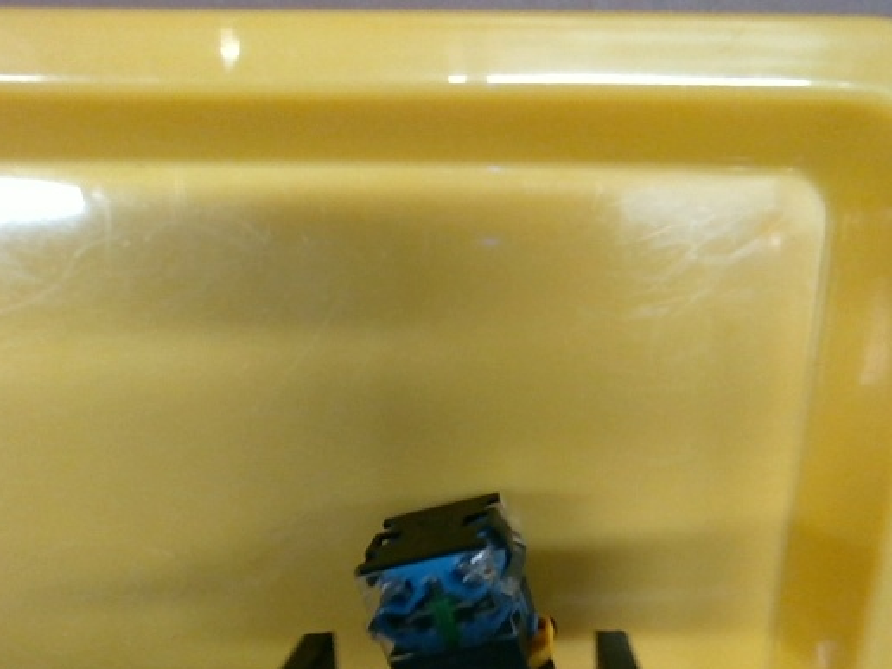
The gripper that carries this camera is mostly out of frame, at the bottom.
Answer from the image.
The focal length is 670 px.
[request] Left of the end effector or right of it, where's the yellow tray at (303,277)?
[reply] left
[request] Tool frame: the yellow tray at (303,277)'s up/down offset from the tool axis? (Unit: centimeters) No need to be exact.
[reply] up 9 cm
